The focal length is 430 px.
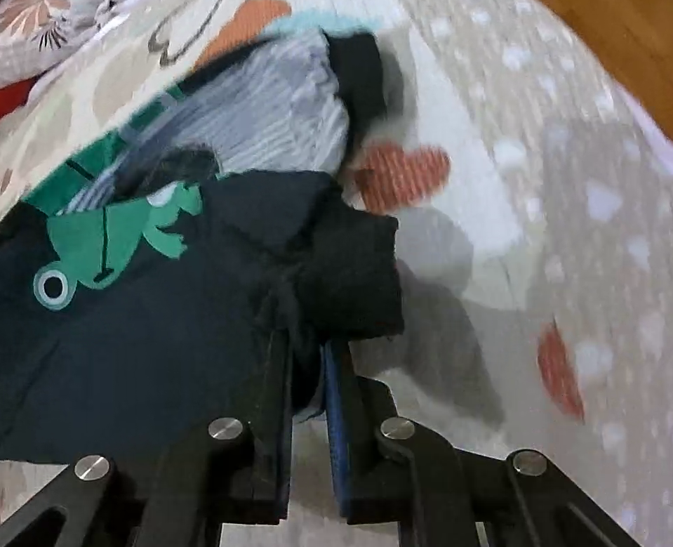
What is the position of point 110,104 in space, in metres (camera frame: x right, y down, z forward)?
(-0.237, -0.175, 0.384)

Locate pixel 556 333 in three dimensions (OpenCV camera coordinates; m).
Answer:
(0.080, 0.023, 0.141)

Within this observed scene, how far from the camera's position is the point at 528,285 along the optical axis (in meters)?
0.15

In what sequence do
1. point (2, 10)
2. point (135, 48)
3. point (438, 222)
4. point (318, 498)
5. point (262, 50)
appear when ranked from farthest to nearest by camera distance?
point (2, 10) → point (135, 48) → point (262, 50) → point (438, 222) → point (318, 498)

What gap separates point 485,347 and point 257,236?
0.09 metres

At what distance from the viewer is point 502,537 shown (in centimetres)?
6.2

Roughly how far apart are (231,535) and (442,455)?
13.8cm

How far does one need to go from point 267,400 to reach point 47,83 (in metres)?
0.77

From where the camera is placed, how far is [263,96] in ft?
0.67

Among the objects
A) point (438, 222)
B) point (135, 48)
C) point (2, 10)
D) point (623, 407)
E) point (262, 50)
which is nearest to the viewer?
point (623, 407)

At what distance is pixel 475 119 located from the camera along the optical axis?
0.19 m

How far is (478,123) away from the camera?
0.611ft

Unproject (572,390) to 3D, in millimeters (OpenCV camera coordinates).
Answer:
(81, 42, 129)

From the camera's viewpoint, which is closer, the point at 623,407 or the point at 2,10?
the point at 623,407

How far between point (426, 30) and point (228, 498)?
0.802 feet

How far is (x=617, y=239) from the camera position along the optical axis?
144 mm

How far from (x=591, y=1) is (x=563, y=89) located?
3.234 ft

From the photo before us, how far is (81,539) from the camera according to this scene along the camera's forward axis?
1.84 inches

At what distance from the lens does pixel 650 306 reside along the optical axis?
128 millimetres

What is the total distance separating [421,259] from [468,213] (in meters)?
0.03

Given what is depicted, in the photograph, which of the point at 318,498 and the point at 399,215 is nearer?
the point at 318,498

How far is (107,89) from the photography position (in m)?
0.40

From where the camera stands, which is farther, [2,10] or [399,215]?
[2,10]
